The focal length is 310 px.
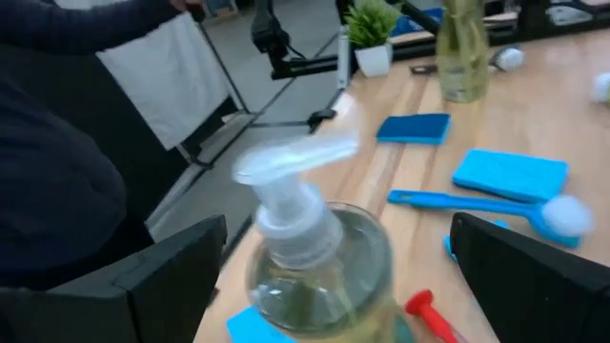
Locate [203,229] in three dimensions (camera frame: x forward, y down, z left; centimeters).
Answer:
(9.1, 1.7, 3.1)

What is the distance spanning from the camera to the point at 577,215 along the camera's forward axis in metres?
0.266

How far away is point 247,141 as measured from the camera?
8.311 feet

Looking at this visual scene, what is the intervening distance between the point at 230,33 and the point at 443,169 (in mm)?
5468

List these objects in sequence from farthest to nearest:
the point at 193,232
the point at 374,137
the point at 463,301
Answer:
the point at 374,137
the point at 463,301
the point at 193,232

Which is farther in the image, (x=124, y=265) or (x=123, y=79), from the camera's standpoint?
(x=123, y=79)

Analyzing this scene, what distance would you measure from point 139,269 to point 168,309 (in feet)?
0.043

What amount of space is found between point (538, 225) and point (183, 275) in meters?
0.328

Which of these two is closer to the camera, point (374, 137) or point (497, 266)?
point (497, 266)

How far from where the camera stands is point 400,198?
39.2cm

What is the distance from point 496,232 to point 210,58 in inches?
113.71

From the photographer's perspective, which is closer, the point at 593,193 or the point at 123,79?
the point at 593,193

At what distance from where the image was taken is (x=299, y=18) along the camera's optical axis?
5107mm

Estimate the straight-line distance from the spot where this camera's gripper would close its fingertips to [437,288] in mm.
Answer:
238

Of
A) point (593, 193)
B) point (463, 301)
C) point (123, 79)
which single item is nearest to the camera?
point (463, 301)

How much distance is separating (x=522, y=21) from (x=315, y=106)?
2.080 meters

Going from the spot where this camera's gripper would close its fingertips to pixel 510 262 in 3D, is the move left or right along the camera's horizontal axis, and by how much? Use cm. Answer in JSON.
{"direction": "right", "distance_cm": 4.2}

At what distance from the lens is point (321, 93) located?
9.159 feet

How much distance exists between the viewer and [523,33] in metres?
0.597

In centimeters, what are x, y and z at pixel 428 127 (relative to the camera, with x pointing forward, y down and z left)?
(47.5, -7.1, -19.0)

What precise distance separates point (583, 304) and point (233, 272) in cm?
38.5

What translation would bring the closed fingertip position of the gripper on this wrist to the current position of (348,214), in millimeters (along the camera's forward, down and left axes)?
(28, 0, -8)

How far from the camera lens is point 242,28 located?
5.145 meters

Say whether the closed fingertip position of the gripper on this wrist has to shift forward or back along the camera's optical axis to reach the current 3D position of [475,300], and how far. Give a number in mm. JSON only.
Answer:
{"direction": "forward", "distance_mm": 165}

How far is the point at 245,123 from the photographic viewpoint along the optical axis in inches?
111.07

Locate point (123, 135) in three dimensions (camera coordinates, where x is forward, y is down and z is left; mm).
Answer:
(1943, -236, 1168)

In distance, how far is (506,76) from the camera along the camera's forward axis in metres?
0.531
